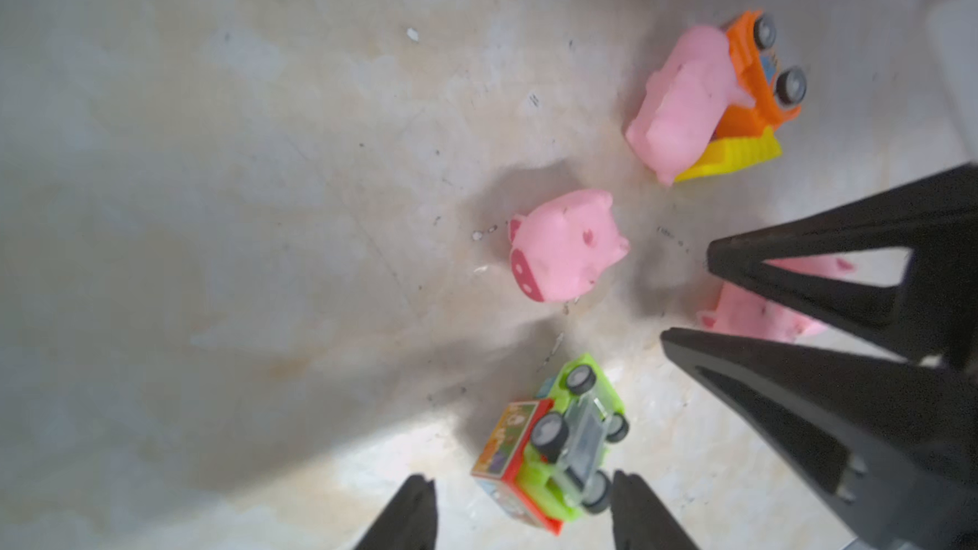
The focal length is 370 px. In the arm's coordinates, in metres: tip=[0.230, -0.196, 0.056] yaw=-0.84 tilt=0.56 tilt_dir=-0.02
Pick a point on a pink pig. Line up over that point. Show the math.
Pink pig: at (567, 246)
Where the gripper would land: (461, 407)
Gap right in the picture ≈ 0.027 m
Gap up in the picture ≈ 0.055 m
Picture right, in the arm's axes = (cos(yaw), sin(yaw)) = (cos(-0.84), sin(-0.84)) = (0.667, -0.745)
Picture up, in the arm's axes = (-sin(yaw), cos(yaw)) = (0.745, 0.667)
Move = gap right × picture right + gap up × picture up = 0.027 × (0.667, -0.745) + 0.055 × (0.745, 0.667) = (0.059, 0.017) m
New position = tip + move = (0.230, -0.196) + (0.059, 0.017) = (0.289, -0.179) m
Distance to move = √(0.059² + 0.017²) = 0.061 m
Lined up already (within 0.02 m)? 0.061 ≥ 0.02, so no
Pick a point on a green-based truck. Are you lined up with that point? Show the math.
Green-based truck: at (556, 445)
Where the gripper would land: (461, 407)
Gap right in the picture ≈ 0.018 m
Gap up in the picture ≈ 0.002 m
Picture right, in the arm's axes = (cos(yaw), sin(yaw)) = (cos(-0.84), sin(-0.84)) = (0.667, -0.745)
Picture up, in the arm's axes = (-sin(yaw), cos(yaw)) = (0.745, 0.667)
Move = gap right × picture right + gap up × picture up = 0.018 × (0.667, -0.745) + 0.002 × (0.745, 0.667) = (0.013, -0.012) m
New position = tip + move = (0.230, -0.196) + (0.013, -0.012) = (0.243, -0.208) m
Distance to move = √(0.013² + (-0.012)²) = 0.018 m
Lined up (within 0.02 m)? 0.018 < 0.02, so yes
